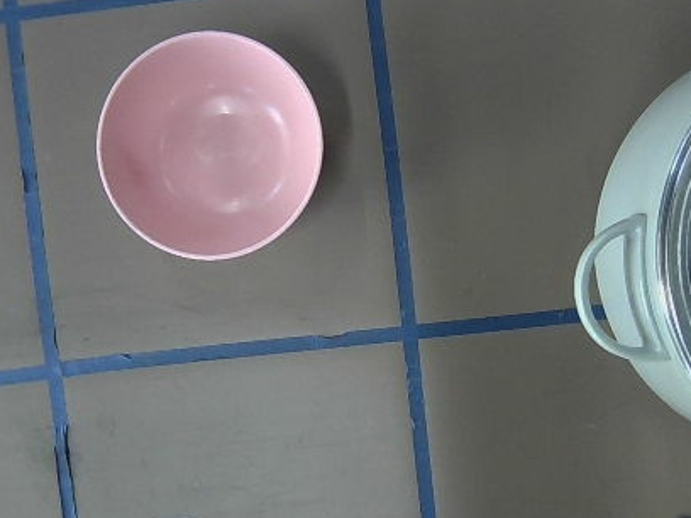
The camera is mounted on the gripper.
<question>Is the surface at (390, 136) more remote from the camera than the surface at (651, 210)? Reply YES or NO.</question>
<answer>YES</answer>
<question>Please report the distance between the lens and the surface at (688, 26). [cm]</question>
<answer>49.0</answer>
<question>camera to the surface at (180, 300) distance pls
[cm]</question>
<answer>52.2</answer>
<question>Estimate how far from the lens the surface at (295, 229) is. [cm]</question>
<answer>51.4</answer>
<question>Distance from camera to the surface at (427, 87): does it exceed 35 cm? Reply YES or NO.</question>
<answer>YES</answer>
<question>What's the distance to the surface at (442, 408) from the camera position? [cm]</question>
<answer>51.1</answer>
